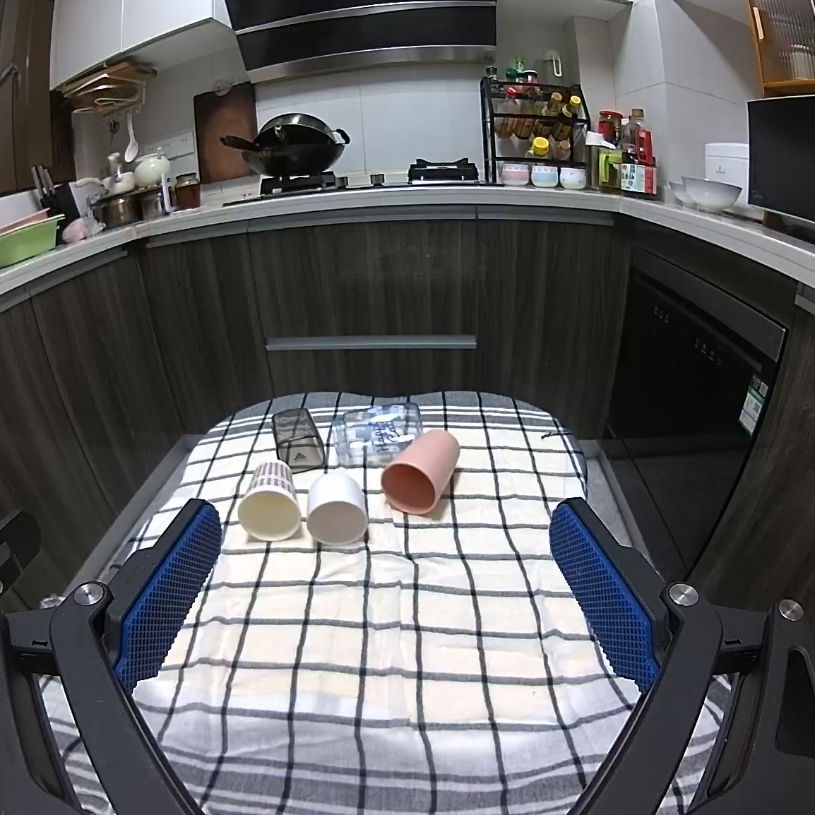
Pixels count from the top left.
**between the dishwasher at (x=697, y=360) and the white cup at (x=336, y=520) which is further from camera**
Checking the dishwasher at (x=697, y=360) against the white cup at (x=336, y=520), the farther from the camera turns out to be the dishwasher.

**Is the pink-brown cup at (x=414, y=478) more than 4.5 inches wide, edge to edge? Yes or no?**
no

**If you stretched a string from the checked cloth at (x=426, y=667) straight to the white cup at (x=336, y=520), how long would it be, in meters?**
Between the checked cloth at (x=426, y=667) and the white cup at (x=336, y=520), the distance is 0.191 meters.

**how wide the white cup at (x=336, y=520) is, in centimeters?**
Side to side, the width of the white cup at (x=336, y=520) is about 6.2 centimeters.

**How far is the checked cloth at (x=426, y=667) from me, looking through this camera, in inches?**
Looking through the camera, the checked cloth at (x=426, y=667) is about 12.9 inches away.

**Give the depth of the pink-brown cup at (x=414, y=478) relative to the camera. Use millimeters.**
The estimated depth of the pink-brown cup at (x=414, y=478) from the camera is 531 millimeters.

